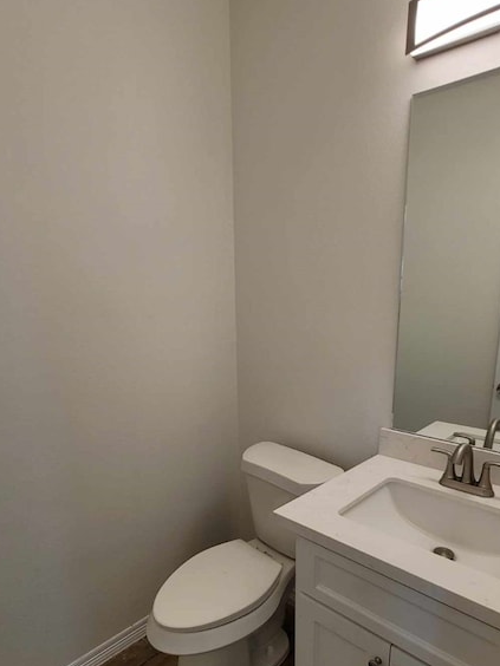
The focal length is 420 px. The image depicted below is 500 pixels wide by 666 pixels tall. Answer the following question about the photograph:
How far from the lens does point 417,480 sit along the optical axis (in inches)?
45.4

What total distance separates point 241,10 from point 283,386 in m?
1.41

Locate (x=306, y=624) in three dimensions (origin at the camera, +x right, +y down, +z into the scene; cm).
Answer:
(14, 75, 97)

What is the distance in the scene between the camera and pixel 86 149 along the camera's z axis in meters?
1.48

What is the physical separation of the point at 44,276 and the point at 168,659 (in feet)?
4.83

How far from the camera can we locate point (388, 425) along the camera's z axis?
1.38 metres

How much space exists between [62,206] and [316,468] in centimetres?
118

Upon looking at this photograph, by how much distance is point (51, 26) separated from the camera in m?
1.41

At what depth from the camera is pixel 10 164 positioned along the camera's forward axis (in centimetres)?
133

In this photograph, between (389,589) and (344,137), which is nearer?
(389,589)

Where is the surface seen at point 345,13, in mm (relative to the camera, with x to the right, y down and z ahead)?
(309, -964, 1447)

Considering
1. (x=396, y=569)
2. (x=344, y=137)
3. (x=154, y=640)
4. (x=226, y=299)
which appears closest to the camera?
(x=396, y=569)

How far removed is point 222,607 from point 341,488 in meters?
0.54

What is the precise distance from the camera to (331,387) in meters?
1.55

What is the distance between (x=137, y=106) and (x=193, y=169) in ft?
0.85

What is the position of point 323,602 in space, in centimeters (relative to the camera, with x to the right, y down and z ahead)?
(18, 66, 93)

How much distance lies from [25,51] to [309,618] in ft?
5.57

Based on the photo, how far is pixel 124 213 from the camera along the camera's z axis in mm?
1564

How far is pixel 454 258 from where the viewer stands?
1.25 metres

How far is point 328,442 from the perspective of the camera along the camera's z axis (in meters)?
1.56

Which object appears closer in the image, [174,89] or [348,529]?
[348,529]

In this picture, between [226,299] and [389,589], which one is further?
[226,299]

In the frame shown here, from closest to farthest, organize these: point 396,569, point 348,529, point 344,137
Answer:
1. point 396,569
2. point 348,529
3. point 344,137
